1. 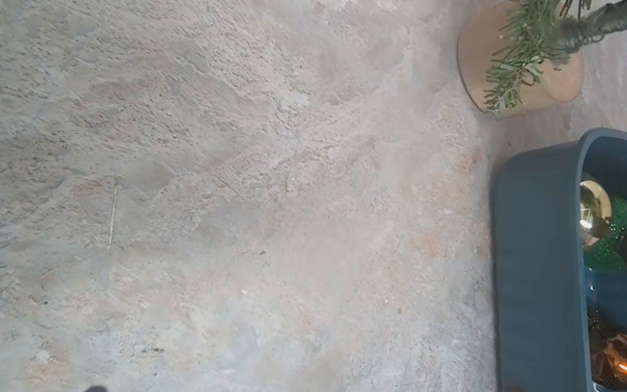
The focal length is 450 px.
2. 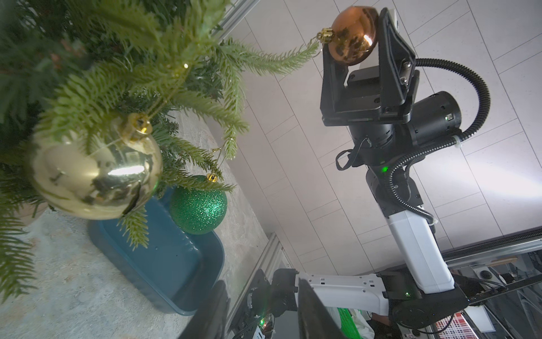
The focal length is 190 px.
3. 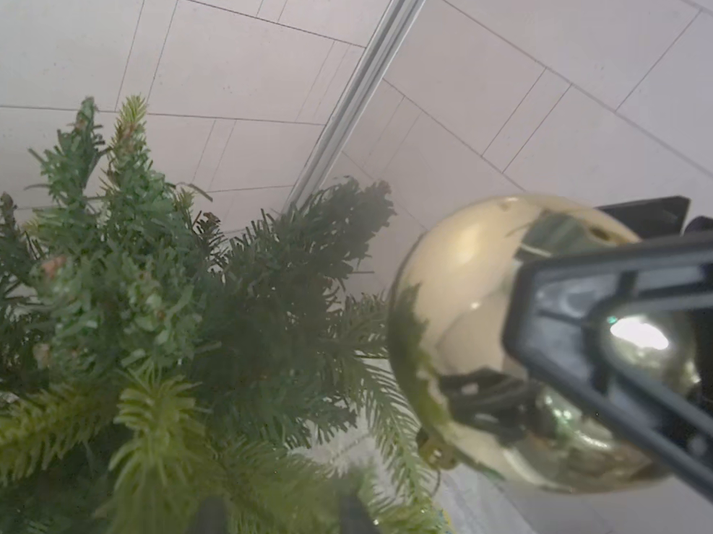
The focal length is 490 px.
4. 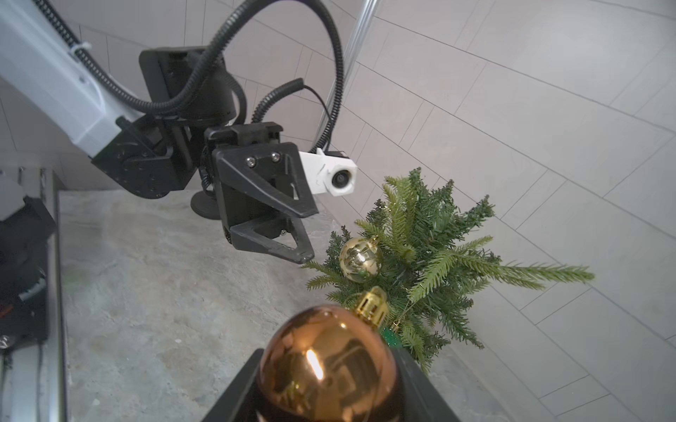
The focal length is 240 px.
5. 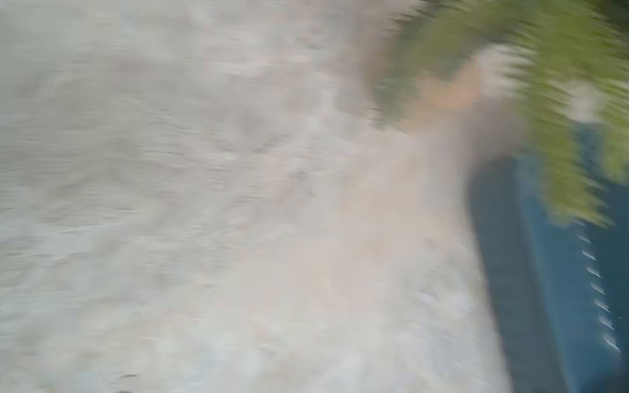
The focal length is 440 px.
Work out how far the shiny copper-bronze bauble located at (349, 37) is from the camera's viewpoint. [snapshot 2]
approximately 192 millimeters
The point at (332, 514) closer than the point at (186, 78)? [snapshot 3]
yes
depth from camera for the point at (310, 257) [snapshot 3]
approximately 167 millimeters
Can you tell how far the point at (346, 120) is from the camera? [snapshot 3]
approximately 781 millimeters
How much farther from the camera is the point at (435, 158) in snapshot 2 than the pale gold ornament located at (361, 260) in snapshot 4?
290 millimeters
